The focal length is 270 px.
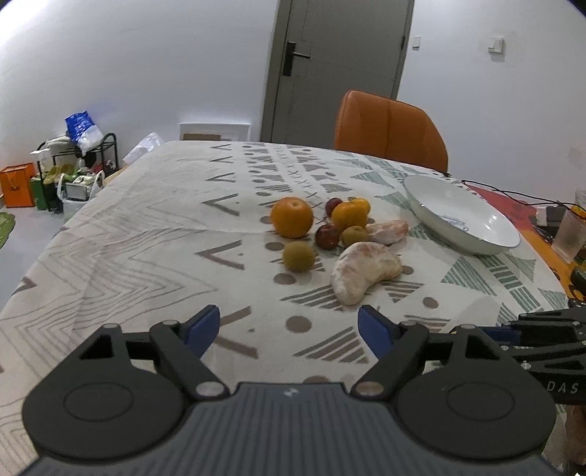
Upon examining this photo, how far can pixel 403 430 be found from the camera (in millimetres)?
43

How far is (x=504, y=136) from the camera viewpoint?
0.819 meters

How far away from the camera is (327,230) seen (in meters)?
0.261

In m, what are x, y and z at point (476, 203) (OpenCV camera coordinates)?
(0.328, -0.073, 0.396)

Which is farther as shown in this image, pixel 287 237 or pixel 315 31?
pixel 315 31

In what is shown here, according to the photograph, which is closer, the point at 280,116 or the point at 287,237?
the point at 287,237

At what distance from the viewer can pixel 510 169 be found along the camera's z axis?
82.2 cm

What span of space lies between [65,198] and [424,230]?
1808 mm

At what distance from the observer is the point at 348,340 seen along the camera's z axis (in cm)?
17.8

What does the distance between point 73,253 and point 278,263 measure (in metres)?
0.198

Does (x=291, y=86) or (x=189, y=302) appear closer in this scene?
(x=189, y=302)

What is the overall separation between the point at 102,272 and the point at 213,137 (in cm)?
159.6

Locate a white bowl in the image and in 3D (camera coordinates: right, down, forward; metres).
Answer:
(476, 227), at (0.301, -0.027, 0.367)

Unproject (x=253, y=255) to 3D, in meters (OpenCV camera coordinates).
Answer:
(-0.033, 0.010, 0.242)

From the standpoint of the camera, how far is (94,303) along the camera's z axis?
0.527ft

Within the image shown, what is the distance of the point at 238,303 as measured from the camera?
0.191m

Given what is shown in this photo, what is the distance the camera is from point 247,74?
1427 mm

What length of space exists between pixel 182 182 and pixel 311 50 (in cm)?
155.5
